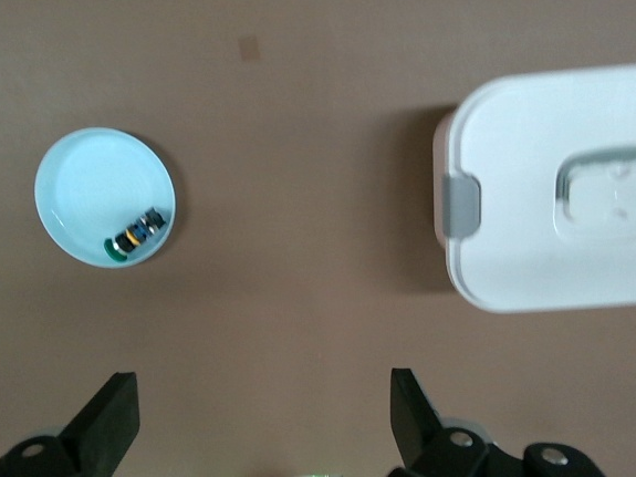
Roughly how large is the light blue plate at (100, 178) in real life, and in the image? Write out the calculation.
Actual size ≈ 18.6 cm
Edge pixels: (35, 198), (175, 198)
Size in the image = 175 − 35 = 140 px
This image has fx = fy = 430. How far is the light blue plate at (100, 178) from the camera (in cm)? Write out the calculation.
Depth = focal length × actual size / size in the image = 430 × 18.6 / 140 = 57.1 cm
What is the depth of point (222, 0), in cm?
52.6
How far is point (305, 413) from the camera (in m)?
0.65
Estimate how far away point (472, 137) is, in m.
0.41
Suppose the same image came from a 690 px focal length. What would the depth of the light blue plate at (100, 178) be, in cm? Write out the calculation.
Depth = focal length × actual size / size in the image = 690 × 18.6 / 140 = 91.7 cm
